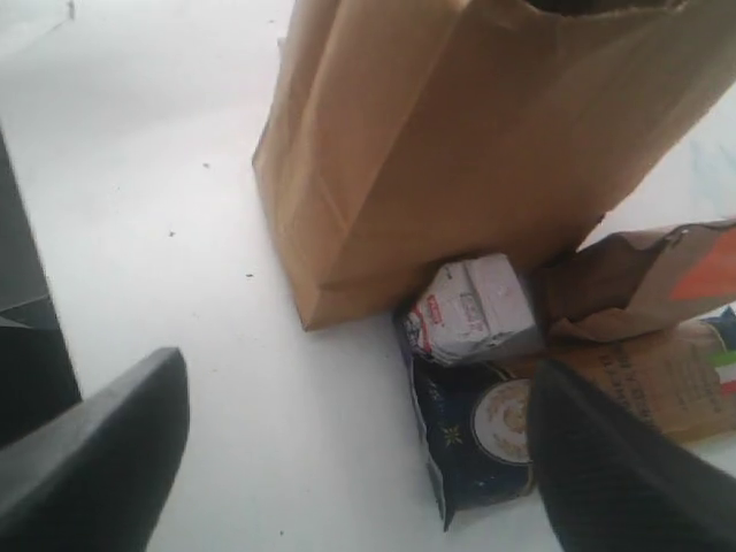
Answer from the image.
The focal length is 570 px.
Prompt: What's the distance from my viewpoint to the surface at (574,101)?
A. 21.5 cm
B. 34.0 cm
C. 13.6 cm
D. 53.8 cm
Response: A.

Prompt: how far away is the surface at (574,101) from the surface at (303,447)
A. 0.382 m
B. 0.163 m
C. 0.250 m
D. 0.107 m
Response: C.

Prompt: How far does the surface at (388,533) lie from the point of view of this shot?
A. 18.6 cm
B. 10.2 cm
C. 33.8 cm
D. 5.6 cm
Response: C.

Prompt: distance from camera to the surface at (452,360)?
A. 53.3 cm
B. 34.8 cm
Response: B.

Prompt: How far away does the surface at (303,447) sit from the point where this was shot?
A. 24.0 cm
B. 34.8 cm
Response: B.

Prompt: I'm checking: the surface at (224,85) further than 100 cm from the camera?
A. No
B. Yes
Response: A.

